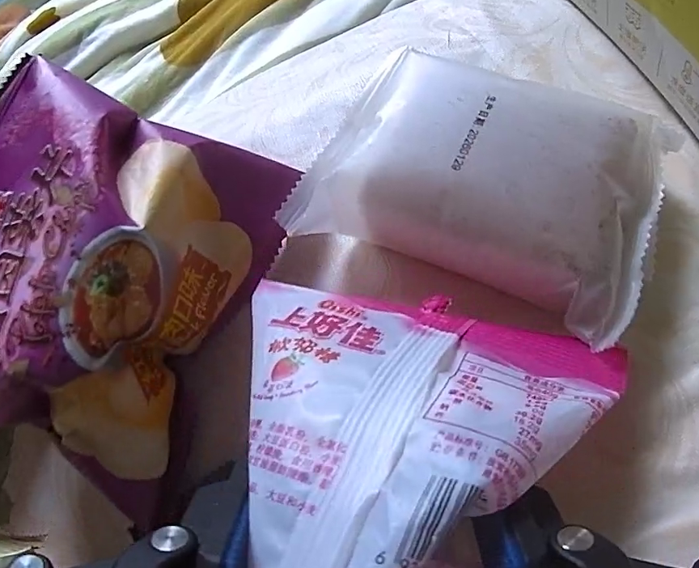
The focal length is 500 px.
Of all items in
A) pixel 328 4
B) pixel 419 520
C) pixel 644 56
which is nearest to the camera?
pixel 419 520

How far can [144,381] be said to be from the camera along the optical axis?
124 millimetres

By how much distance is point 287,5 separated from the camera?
19.95 inches

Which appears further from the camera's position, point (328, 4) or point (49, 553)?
point (328, 4)

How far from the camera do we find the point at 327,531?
0.247 feet

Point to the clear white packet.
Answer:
(495, 195)

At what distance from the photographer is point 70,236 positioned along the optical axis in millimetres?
111

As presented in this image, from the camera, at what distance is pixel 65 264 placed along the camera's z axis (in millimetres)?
109

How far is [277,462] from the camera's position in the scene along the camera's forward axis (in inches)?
3.42

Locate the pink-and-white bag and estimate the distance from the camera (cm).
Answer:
(408, 462), 8.1 cm

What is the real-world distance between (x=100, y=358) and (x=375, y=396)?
0.068 m

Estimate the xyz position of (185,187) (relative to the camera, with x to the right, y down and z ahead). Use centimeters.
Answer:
(-4.7, -2.8, 13.3)

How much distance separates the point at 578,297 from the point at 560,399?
0.037 meters

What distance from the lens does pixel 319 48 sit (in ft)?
0.742

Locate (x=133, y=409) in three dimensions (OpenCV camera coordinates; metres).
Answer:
(-0.059, 0.033, 0.122)

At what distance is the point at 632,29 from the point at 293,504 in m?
0.189

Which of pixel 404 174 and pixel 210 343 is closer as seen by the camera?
pixel 404 174

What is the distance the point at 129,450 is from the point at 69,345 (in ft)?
0.123

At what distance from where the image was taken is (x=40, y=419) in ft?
0.394
